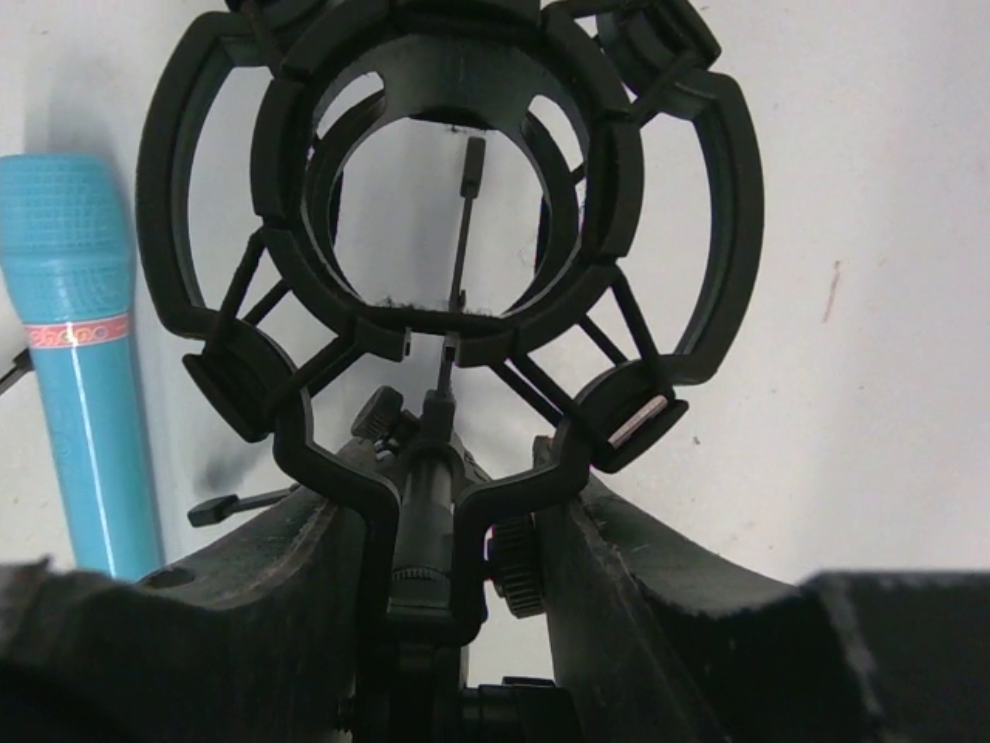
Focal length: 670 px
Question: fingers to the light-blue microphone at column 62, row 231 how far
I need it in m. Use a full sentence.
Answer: From the fingertips, the distance to the light-blue microphone at column 62, row 231 comes to 0.182 metres.

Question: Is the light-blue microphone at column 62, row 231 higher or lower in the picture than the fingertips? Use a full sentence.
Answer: In the picture, the light-blue microphone at column 62, row 231 appears higher than the fingertips.

